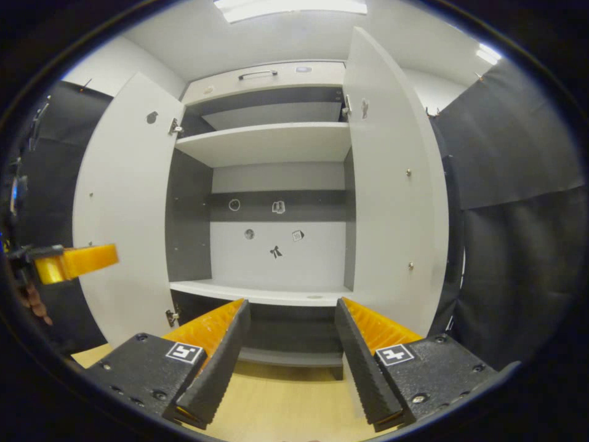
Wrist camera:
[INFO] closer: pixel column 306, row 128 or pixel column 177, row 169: pixel column 306, row 128
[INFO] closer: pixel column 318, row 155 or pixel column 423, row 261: pixel column 423, row 261
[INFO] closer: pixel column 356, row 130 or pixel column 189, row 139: pixel column 356, row 130
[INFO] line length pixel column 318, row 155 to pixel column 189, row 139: 39.9 cm
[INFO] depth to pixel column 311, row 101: 48.9 cm
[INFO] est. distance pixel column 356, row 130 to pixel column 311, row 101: 25.4 cm
